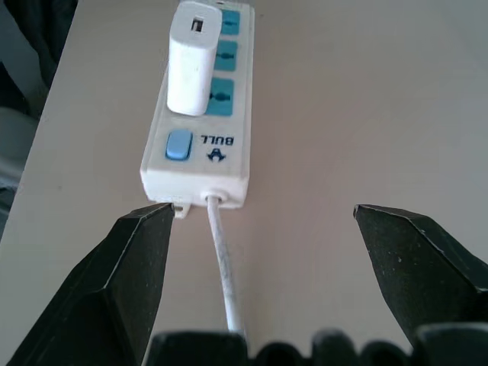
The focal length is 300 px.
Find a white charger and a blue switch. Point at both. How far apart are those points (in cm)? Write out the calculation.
White charger: at (191, 58), depth ≈ 14.6 cm
Blue switch: at (178, 145), depth ≈ 16.2 cm
Difference across the image ≈ 4.2 cm
Depth difference = 16.2 - 14.6 = 1.6 cm
Straight-line distance = √(difference across the image² + depth difference²) = √(4.2² + 1.6²) = 4.5 cm
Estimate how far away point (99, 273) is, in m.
0.061
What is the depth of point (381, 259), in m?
0.089
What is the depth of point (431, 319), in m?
0.068
